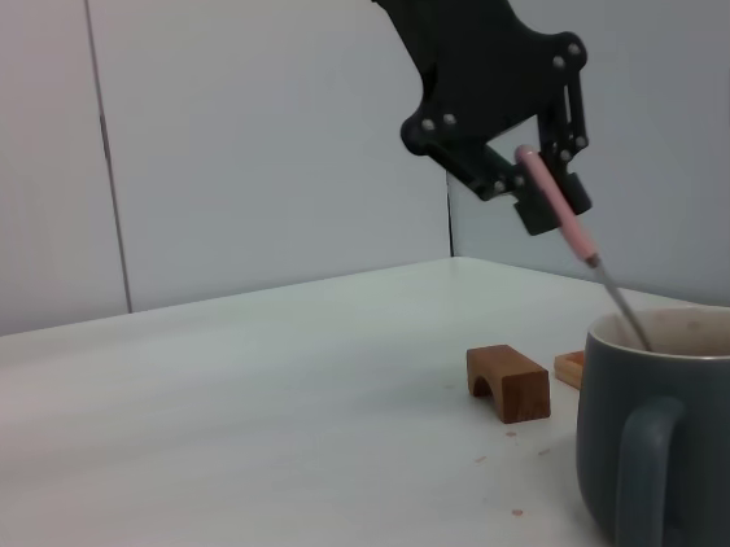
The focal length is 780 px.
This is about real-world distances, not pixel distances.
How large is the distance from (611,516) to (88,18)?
0.668 metres

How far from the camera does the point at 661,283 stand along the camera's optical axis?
2.435 ft

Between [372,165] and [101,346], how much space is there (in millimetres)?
384

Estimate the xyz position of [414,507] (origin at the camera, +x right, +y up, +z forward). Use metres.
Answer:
(0.023, -0.111, 0.374)

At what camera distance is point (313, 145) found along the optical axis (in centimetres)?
88.8

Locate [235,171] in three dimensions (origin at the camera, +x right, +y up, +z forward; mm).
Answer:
(-141, 111, 854)

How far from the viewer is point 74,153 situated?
2.551 ft

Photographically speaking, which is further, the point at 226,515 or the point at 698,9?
the point at 698,9

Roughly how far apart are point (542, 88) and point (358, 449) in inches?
8.73

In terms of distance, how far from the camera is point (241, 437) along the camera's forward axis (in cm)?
47.4

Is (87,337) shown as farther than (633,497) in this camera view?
Yes

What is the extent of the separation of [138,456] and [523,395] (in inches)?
8.88

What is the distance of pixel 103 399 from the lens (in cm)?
56.1

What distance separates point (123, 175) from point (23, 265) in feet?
0.428

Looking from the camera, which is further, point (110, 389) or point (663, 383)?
point (110, 389)

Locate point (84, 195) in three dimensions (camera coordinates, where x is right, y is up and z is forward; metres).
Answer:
(-0.281, 0.079, 0.790)

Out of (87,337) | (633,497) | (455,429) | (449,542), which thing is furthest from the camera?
(87,337)

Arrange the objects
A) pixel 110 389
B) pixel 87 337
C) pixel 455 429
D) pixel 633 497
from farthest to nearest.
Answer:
pixel 87 337
pixel 110 389
pixel 455 429
pixel 633 497

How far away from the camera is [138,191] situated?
812 millimetres

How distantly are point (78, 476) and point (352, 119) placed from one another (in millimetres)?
568

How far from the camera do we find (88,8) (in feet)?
2.487

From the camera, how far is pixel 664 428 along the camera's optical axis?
0.918ft

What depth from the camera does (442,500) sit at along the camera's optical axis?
14.93 inches
